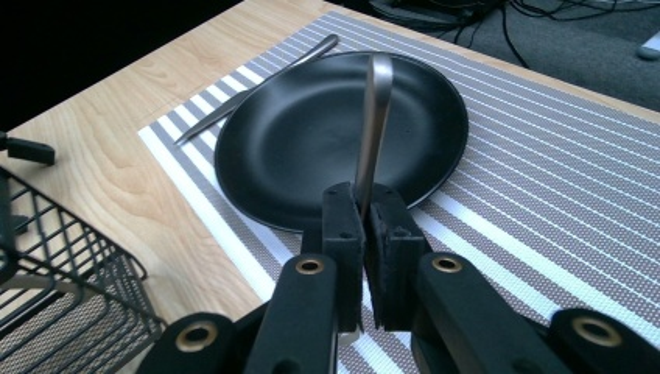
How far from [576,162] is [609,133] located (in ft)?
0.137

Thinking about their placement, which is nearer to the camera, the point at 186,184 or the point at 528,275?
the point at 528,275

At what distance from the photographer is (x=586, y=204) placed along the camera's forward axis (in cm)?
22.9

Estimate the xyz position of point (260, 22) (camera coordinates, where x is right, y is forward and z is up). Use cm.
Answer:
(-10.0, 49.2, 24.0)

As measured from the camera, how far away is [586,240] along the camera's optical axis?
0.215 meters

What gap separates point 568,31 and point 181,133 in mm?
1675

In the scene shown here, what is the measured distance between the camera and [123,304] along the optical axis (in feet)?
0.666

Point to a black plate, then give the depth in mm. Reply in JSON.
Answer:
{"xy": [327, 141], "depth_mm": 304}

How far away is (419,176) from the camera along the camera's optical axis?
0.252 m

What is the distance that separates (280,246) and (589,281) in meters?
0.200

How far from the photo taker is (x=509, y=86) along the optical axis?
313mm

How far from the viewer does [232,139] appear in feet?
1.010

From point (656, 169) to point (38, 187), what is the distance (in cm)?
55.5

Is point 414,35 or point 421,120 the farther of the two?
point 414,35

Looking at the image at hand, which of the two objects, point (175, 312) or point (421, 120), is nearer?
point (175, 312)

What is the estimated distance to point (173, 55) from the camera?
0.484m

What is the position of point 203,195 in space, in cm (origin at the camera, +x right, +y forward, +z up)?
(-11.4, 30.4, -0.8)

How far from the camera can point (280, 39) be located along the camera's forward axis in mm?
449
